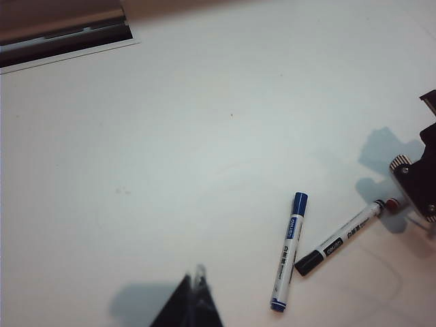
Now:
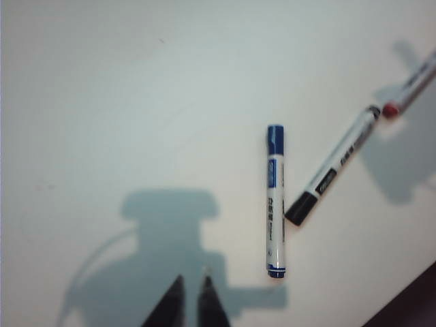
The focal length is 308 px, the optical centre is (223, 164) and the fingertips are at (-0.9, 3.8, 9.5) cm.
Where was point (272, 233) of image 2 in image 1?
[281, 273]
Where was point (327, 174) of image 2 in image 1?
[335, 241]
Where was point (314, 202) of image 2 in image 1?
[320, 260]
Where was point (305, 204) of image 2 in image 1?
[313, 259]
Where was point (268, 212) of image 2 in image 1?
[282, 257]
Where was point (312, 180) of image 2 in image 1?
[322, 243]
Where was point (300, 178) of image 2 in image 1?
[313, 239]
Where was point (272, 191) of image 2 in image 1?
[289, 242]
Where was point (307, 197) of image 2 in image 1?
[316, 254]
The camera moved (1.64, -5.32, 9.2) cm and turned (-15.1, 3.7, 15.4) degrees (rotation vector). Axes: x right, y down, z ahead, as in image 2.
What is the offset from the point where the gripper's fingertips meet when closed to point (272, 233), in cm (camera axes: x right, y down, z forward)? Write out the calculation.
In image 1: (281, 273)
Lens distortion: small
Corrected for the turn = (281, 273) rotated by (15.1, -3.7, -15.4) degrees = (273, 173)
Disparity in y = 173 − 233 = -60 px
Pixels from centre = 173 − 164 = 9 px
Depth = (focal length × move down − pixels from centre × move ahead) / disparity = (308 × (-5.32) − 9 × 9.2) / (-60) = (-1638.56 − 82.8) / (-60) = -1721.36 / (-60) = 28.7 cm
Right of the camera = (x − centre x) × depth / focal length = (272 − 223) × 28.7 / 308 = 4.6 cm
Down from the camera = (y − centre y) × depth / focal length = (233 − 164) × 28.7 / 308 = 6.4 cm
From the fingertips = (right, down, depth) − fingertips = (4.6, 6.4, 28.7) − (-0.9, 3.8, 9.5) = (5.5, 2.6, 19.2) cm
Between the fingers? no
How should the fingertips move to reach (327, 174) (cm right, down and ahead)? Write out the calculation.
In image 1: (335, 241)
Lens distortion: small
Corrected for the turn = (335, 241) rotated by (15.1, -3.7, -15.4) degrees = (316, 130)
Disparity in y = 130 − 174 = -44 px
Pixels from centre = 130 − 164 = -34 px
Depth = (focal length × move down − pixels from centre × move ahead) / disparity = (308 × (-5.32) − (-34) × 9.2) / (-44) = (-1638.56 − (-312.8)) / (-44) = -1325.76 / (-44) = 30.1 cm
Right of the camera = (x − centre x) × depth / focal length = (327 − 223) × 30.1 / 308 = 10.2 cm
Down from the camera = (y − centre y) × depth / focal length = (174 − 164) × 30.1 / 308 = 1.0 cm
From the fingertips = (right, down, depth) − fingertips = (10.2, 1.0, 30.1) − (-0.9, 3.8, 9.5) = (11.1, -2.8, 20.6) cm
Between the fingers? no
